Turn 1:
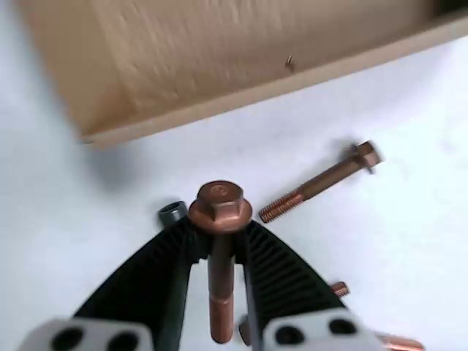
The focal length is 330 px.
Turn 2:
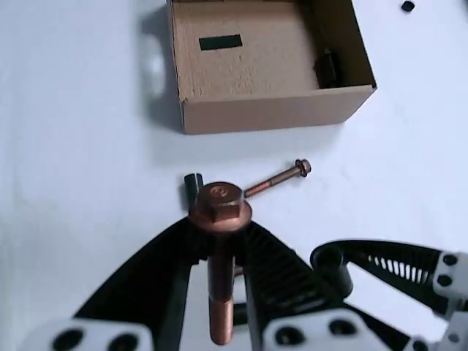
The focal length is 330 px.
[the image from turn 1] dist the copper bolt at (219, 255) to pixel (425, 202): 6.3 inches.
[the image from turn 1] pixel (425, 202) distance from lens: 8.5 inches.
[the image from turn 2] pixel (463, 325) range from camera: 5.5 inches.
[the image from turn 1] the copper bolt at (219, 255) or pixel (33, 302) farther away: Pixel (33, 302).
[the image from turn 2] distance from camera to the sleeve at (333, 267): 7.3 inches.
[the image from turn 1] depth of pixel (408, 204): 8.5 inches.
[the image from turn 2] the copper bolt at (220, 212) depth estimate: 4.5 inches.
